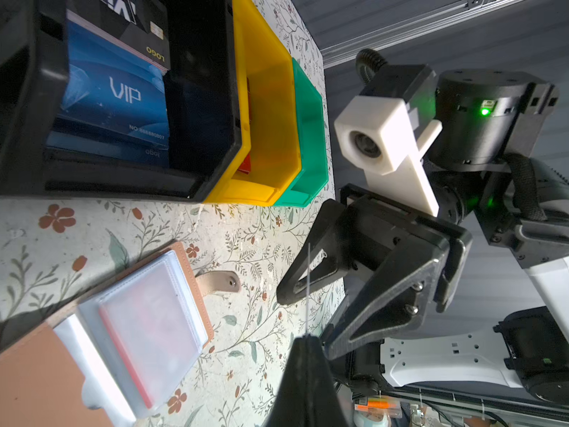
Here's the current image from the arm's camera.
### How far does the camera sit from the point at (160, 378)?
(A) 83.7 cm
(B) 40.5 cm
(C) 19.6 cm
C

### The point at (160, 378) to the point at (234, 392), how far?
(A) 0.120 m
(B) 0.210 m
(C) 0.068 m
A

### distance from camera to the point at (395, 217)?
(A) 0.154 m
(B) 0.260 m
A

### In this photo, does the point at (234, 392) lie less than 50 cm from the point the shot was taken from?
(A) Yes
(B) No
A

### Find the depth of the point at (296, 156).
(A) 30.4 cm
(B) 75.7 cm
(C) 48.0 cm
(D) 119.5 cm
A

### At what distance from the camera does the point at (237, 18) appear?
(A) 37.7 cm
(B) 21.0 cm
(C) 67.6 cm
B

